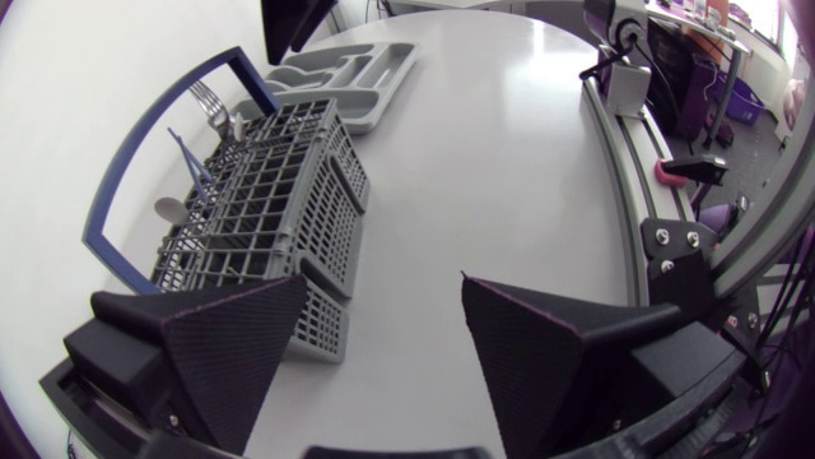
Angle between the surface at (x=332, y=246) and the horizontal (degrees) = 90°
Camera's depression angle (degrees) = 55°
